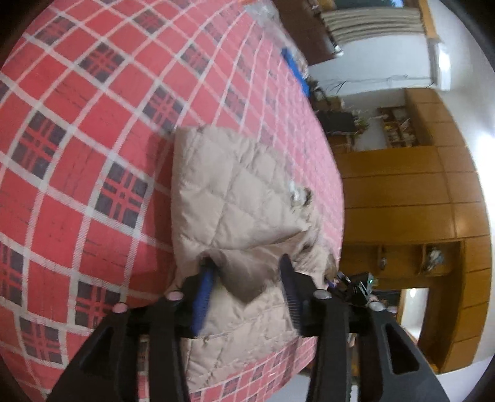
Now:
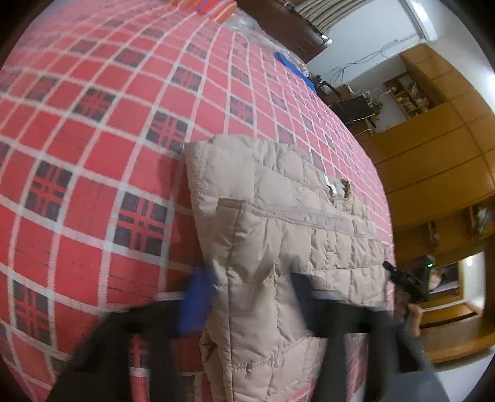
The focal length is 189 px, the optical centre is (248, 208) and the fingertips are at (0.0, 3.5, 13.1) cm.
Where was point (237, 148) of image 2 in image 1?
[222, 141]
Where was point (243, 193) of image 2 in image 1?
[219, 186]
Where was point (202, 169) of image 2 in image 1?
[189, 156]
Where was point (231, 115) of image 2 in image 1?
[224, 106]
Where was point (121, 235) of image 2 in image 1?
[103, 203]
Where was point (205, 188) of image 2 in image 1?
[188, 175]
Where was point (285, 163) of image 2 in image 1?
[259, 164]
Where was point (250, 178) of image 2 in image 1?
[227, 173]
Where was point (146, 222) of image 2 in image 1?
[127, 194]
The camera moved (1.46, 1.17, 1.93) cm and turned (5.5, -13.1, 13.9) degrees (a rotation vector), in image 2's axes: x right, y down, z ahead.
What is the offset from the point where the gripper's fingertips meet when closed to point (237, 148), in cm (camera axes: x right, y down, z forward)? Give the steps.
Same point in image 1: (222, 141)
Lens distortion: too large to triangulate
Estimated depth ≈ 20.1 cm
Right of the camera ≈ -1.2 cm
Down from the camera ≈ -6.7 cm
Offset = (right, down, depth) − fingertips = (-1.2, -6.7, 20.1) − (0.0, 3.5, 13.1) = (-1.2, -10.2, 7.0) cm
If I closed now, would that point be between the fingertips? no
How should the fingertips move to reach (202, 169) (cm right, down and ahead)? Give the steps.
Same point in image 1: (189, 156)
Lens distortion: too large to triangulate
Estimated depth ≈ 14.9 cm
Right of the camera = (x − centre x) × depth / focal length = (202 − 248) × 14.9 / 189 = -3.6 cm
Down from the camera = (y − centre y) × depth / focal length = (169 − 208) × 14.9 / 189 = -3.1 cm
Offset = (right, down, depth) − fingertips = (-3.6, -3.1, 14.9) − (0.0, 3.5, 13.1) = (-3.6, -6.6, 1.8) cm
If I closed now, would that point be between the fingertips? no
